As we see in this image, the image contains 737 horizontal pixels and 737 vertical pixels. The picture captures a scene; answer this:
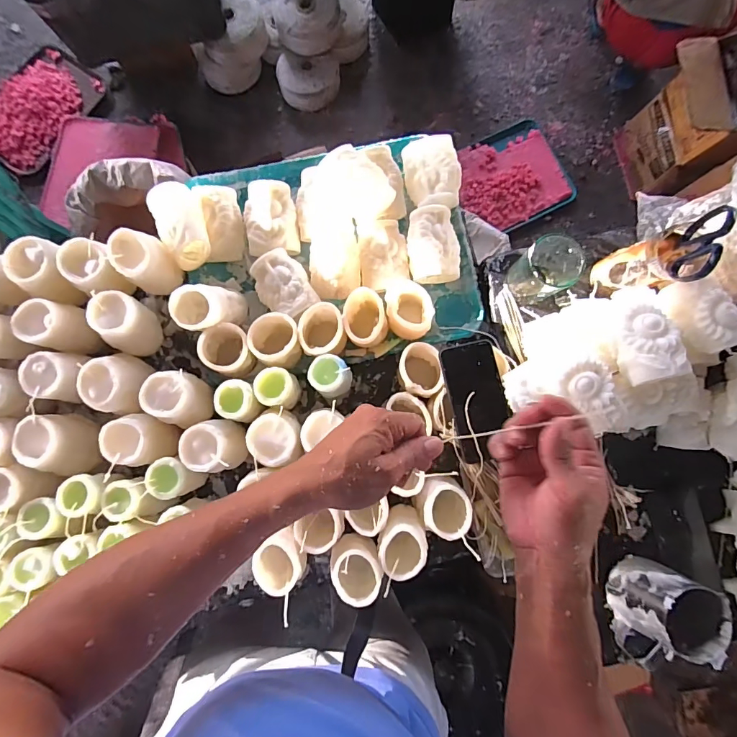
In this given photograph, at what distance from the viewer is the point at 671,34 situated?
1157 mm

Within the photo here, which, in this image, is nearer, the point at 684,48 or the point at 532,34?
the point at 684,48

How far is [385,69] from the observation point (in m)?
1.443

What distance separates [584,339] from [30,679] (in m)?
0.610

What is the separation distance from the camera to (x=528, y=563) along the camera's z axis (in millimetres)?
357

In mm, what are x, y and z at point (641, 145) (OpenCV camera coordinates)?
(857, -699, 1300)

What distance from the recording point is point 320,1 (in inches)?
50.31

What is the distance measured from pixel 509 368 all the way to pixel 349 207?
332 mm

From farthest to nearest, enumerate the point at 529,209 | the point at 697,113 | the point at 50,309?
the point at 529,209 → the point at 697,113 → the point at 50,309

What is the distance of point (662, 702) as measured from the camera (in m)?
1.237

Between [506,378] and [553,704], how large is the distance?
34.0cm

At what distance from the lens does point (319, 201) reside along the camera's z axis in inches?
24.34

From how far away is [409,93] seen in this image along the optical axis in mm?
1430

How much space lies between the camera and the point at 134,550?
0.306 m

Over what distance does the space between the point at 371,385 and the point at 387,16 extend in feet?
4.821

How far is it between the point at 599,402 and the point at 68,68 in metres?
1.944

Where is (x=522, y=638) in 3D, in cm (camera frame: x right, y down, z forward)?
(13.6, 23.8, 36.6)

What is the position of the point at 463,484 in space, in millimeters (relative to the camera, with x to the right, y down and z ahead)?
(131, 160, 571)

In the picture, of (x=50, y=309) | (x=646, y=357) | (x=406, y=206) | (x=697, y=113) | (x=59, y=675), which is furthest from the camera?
(x=697, y=113)

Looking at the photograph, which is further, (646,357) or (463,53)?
(463,53)

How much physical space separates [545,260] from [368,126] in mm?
1095

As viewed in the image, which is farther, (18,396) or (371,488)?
(18,396)

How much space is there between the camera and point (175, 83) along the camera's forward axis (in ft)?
4.583
